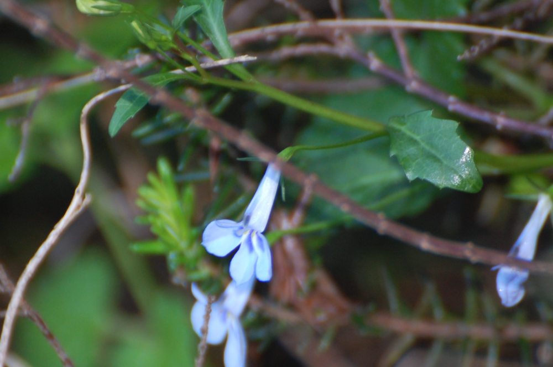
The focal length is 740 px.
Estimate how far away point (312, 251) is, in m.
0.12
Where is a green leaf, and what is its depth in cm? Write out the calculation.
Pixel: (433, 151)
Endpoints: (390, 119), (481, 187)
Size in the image = sqrt((481 - 390)**2 + (187 - 119)**2) = 114 px
Actual size ~ 1.3 cm
Depth = focal length * actual size / size in the image = 740 * 1.3 / 114 = 8.4 cm
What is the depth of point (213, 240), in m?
0.08
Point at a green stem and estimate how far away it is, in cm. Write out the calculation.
Pixel: (300, 104)
Endpoints: (210, 76), (383, 129)
Size in the image = sqrt((383 - 210)**2 + (129 - 76)**2) = 181 px
Actual size ~ 2.2 cm
Depth = focal length * actual size / size in the image = 740 * 2.2 / 181 = 9.0 cm
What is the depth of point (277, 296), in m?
0.12
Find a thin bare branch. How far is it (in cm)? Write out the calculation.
Pixel: (24, 138)
Endpoints: (12, 181), (41, 88)
Size in the image = sqrt((41 - 12)**2 + (181 - 88)**2) = 97 px
Actual size ~ 1.4 cm
Depth = focal length * actual size / size in the image = 740 * 1.4 / 97 = 10.7 cm
